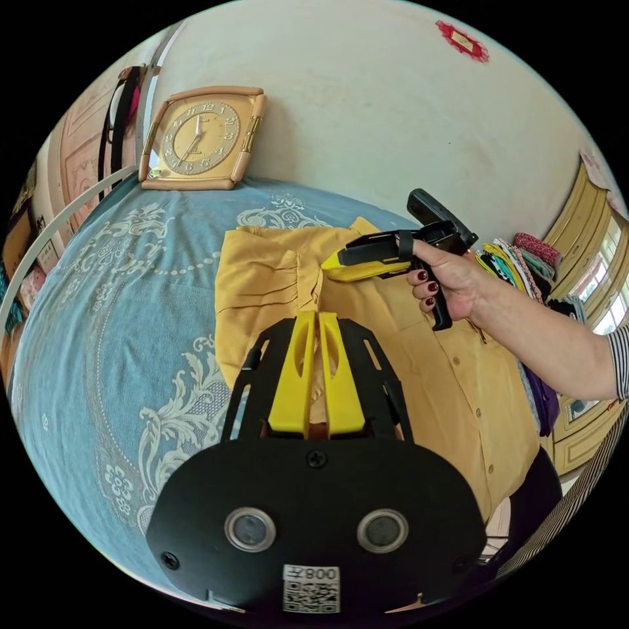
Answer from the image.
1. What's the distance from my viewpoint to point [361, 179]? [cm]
Somewhere near 51.2 centimetres.
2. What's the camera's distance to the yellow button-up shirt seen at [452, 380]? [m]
About 0.230 metres.
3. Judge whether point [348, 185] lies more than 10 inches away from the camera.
yes
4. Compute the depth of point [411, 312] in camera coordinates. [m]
It's roughly 0.287 metres from the lens.
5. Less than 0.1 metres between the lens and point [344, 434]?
yes
